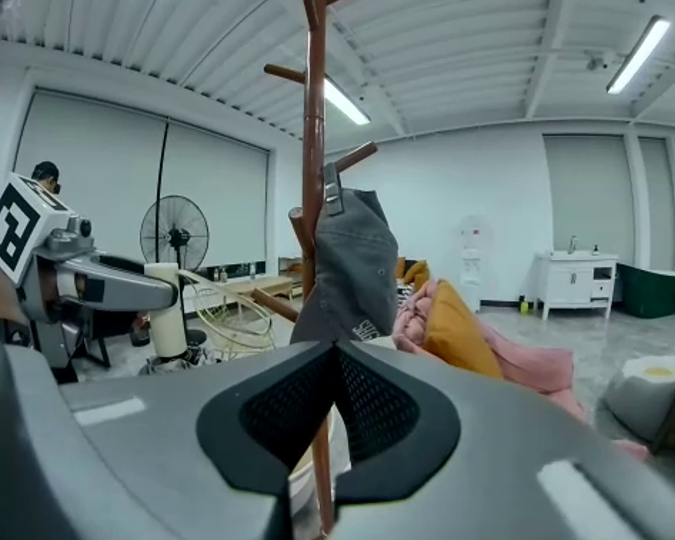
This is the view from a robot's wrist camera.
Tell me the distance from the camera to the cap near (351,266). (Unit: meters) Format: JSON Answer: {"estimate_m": 0.24}
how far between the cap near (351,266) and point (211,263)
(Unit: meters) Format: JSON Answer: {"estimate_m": 3.30}
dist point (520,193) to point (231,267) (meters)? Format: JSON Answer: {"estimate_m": 4.34}
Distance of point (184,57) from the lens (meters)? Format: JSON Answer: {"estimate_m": 1.34}
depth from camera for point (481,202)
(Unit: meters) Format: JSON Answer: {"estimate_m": 2.57}
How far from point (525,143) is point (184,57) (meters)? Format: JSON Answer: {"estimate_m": 4.43}
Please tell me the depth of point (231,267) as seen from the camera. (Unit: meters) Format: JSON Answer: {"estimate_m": 3.21}
